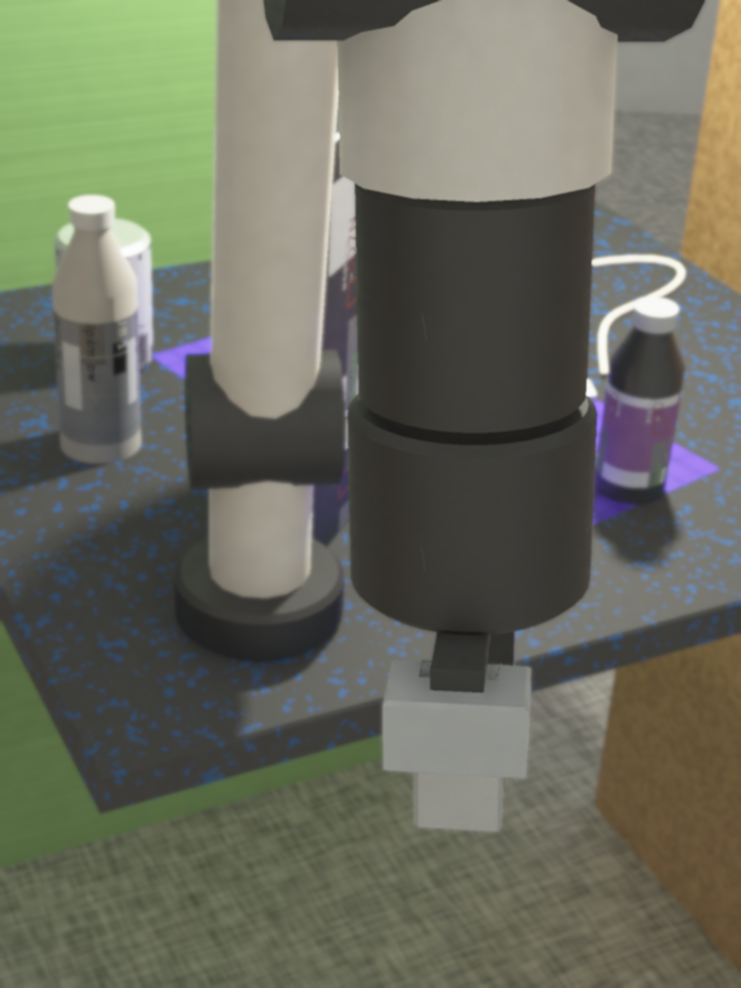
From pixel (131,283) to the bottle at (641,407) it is 1.2 ft.
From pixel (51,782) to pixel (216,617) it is 3.6 ft.
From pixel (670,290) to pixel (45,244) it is 2.1 ft.
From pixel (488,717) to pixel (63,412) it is 2.9 ft.
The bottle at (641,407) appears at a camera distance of 3.9 ft.
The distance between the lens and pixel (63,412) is 4.0 ft.
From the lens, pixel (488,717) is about 1.3 ft away.
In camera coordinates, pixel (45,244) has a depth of 5.6 ft.
